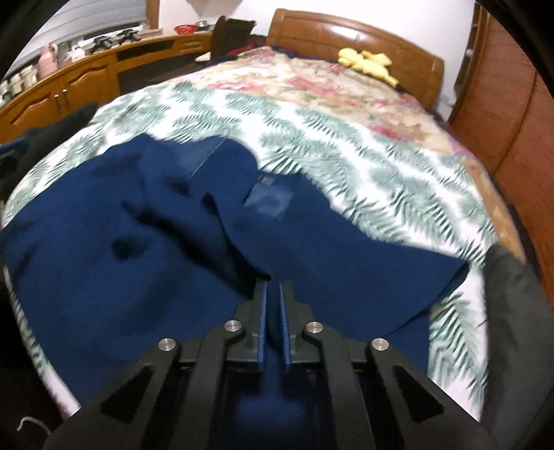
Question: Please identify which of the label near (266,180) and the spot at pixel (418,99) is nearest the camera.
Answer: The label near (266,180).

Question: How far back from the lens is the spot at pixel (430,149)?
Answer: 45.0 cm.

Question: Estimate depth: the spot at pixel (378,123).
Answer: 54.6 cm.

